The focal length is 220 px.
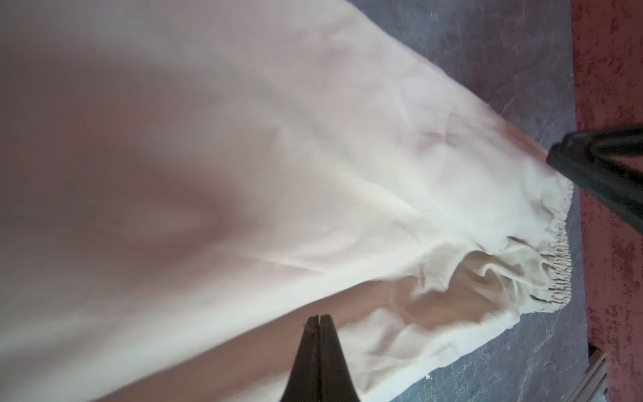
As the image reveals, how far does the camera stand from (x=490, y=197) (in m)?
0.168

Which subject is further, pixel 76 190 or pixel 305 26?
pixel 305 26

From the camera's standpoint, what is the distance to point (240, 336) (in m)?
0.143

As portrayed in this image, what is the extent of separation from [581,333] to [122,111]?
0.663 metres

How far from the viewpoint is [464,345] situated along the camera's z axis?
0.178 m

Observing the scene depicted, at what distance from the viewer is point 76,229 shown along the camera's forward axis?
0.110m

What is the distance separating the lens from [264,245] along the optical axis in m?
0.149

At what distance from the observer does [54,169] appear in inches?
4.17

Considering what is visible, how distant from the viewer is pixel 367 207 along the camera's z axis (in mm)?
164

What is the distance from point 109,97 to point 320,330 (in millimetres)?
145

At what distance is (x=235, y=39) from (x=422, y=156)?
13.7 cm

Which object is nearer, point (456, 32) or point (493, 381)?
point (456, 32)

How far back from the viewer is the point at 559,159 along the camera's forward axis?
14.8cm

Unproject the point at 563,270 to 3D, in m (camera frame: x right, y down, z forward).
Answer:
(0.247, 0.067, 0.228)

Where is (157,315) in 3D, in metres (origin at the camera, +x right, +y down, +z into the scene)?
(-0.089, 0.060, 0.124)

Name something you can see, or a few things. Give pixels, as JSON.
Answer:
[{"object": "beige cloth", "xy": [313, 173]}]

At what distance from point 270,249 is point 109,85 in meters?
0.118

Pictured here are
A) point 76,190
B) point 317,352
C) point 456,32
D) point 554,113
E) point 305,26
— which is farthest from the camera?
point 554,113
